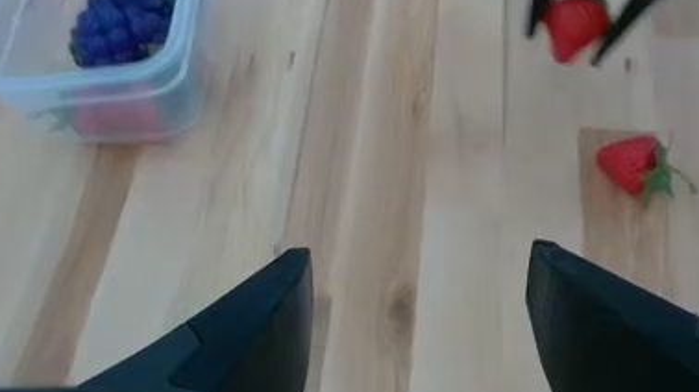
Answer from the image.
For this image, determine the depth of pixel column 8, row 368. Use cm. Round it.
32 centimetres.
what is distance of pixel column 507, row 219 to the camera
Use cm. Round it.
33 centimetres.
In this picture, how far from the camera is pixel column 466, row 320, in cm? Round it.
31 centimetres.
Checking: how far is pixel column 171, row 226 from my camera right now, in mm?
349 millimetres.
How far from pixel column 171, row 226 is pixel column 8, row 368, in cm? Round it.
11 centimetres.
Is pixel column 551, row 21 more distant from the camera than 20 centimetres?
Yes.
